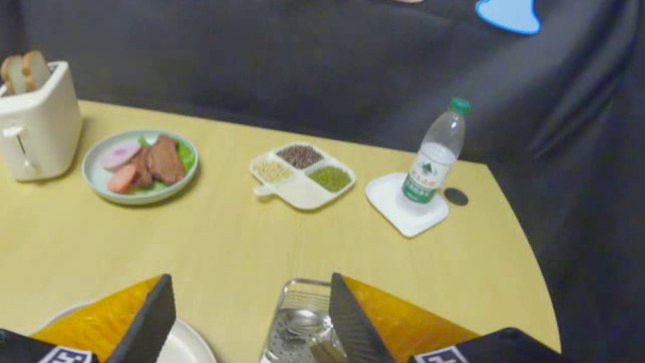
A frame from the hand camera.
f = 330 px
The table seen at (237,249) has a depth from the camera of 43.5 centimeters.
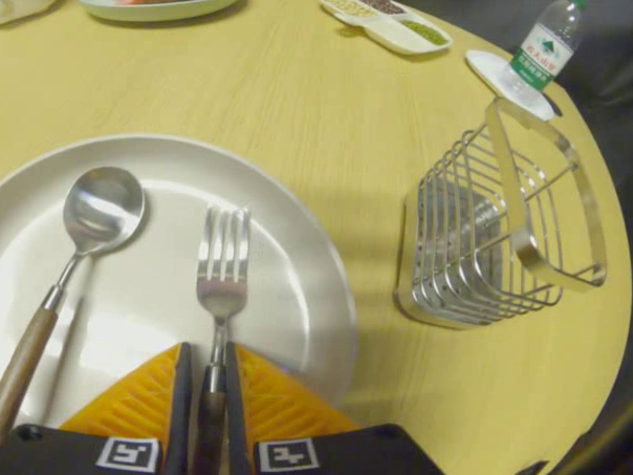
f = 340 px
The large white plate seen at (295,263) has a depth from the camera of 18.4 centimeters.
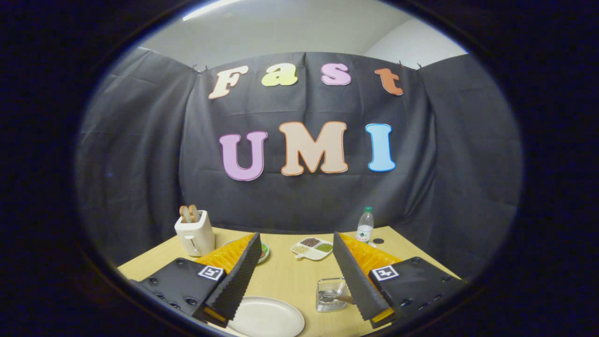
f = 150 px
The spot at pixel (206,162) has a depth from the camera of 76.7 centimeters.
